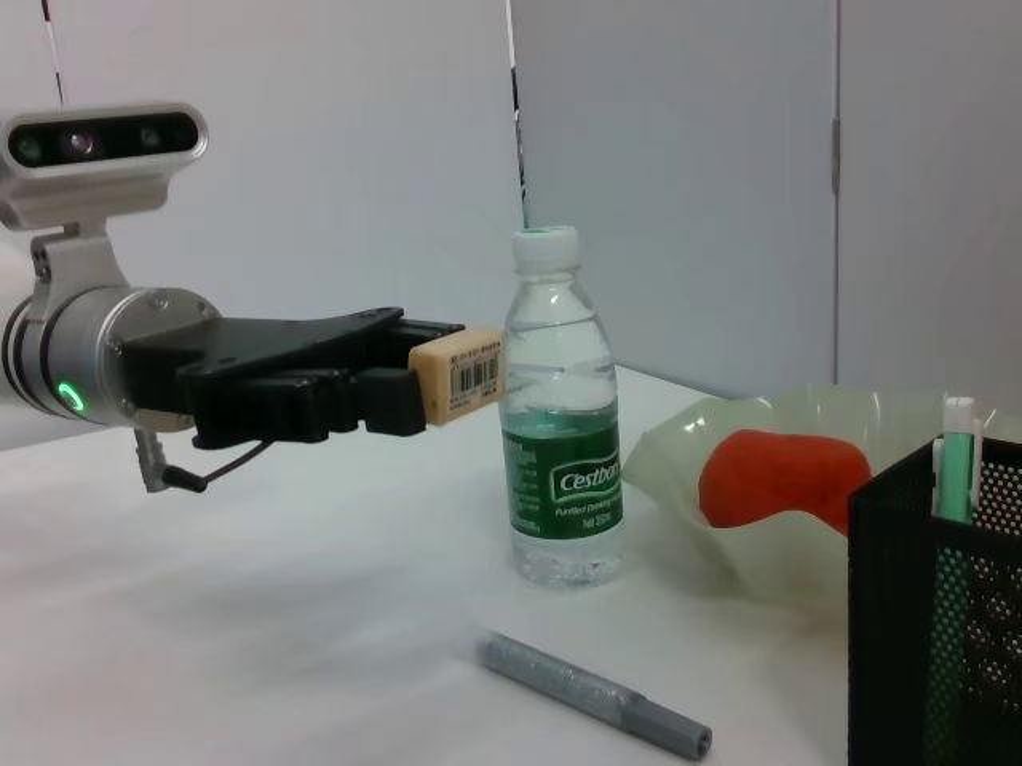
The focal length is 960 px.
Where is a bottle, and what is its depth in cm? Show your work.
Pixel: (559, 406)
Edge pixels: (550, 229), (567, 586)
Size in the image = sqrt((567 - 550)^2 + (586 - 229)^2) = 357 px
Real size ≈ 17.6 cm
Depth = focal length * real size / size in the image = 960 * 17.6 / 357 = 47.3 cm
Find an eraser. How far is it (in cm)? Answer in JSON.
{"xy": [459, 366], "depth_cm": 33.2}
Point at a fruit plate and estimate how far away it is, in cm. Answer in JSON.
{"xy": [786, 559], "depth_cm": 42.2}
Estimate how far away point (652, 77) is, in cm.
77.5
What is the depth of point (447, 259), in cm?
96.5
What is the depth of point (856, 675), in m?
0.315
